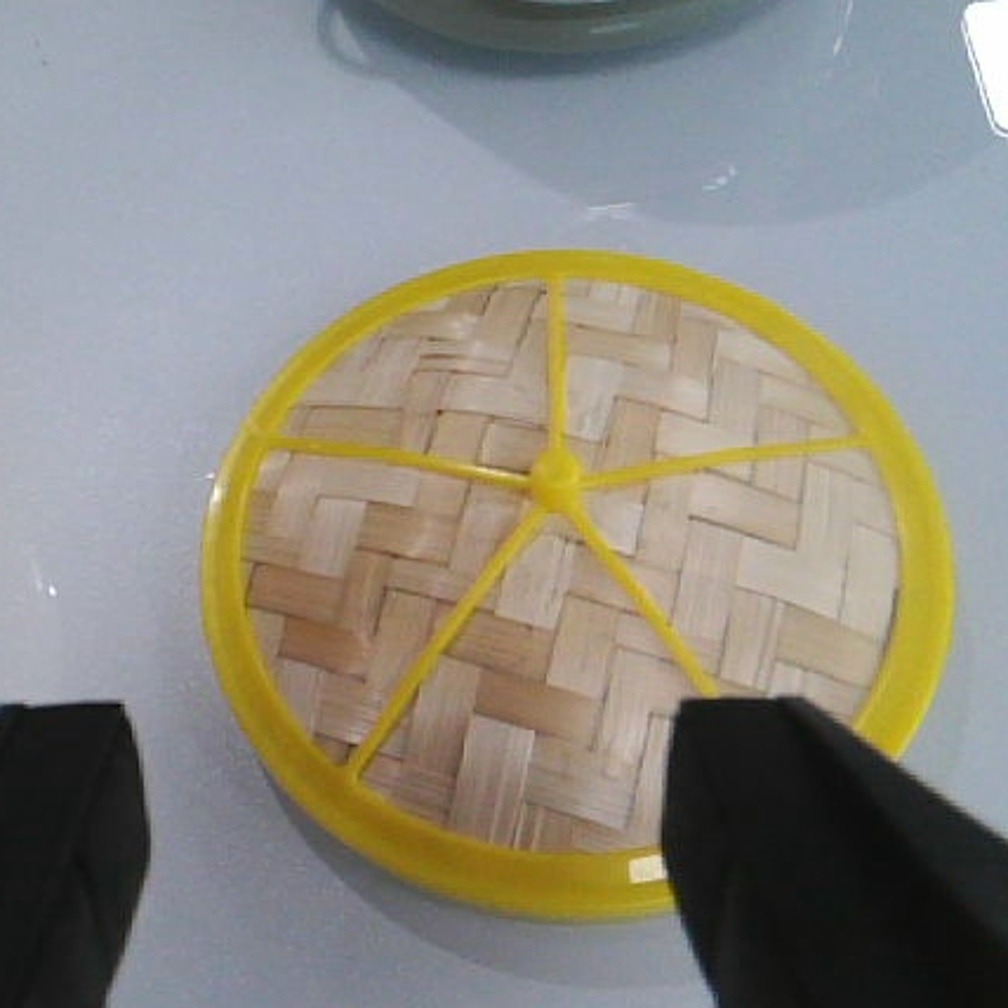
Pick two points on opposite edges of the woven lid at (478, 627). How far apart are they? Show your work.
Physical size ≈ 21.9 cm
Opposite edges: (271, 766), (861, 373)
Size in the image = √((861 − 271)² + (766 − 373)²) = 709 px
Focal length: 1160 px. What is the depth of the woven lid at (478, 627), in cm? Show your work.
Depth = focal length × physical size ÷ size in the image = 1160 × 21.9 ÷ 709 = 35.8 cm
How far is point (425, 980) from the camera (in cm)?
31.3
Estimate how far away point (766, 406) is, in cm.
35.6
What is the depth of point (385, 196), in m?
0.459
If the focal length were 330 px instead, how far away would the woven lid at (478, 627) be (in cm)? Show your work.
Depth = focal length × physical size ÷ size in the image = 330 × 21.9 ÷ 709 = 10.2 cm
